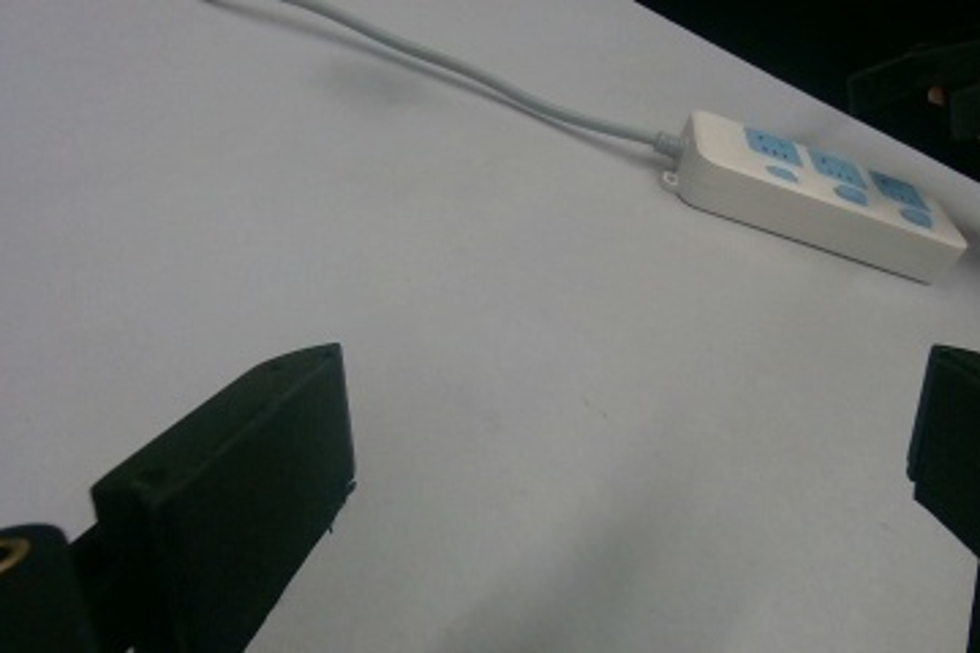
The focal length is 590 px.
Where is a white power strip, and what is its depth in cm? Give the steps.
Pixel: (760, 180)
Endpoints: (684, 154), (965, 246)
Size in pixels = sqrt((965 - 684)^2 + (246 - 154)^2) = 296 px
True size ≈ 16.8 cm
Depth = focal length * true size / size in pixels = 590 * 16.8 / 296 = 33.5 cm
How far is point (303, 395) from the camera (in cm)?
7.4
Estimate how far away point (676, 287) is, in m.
0.266
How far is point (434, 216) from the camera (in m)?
0.249
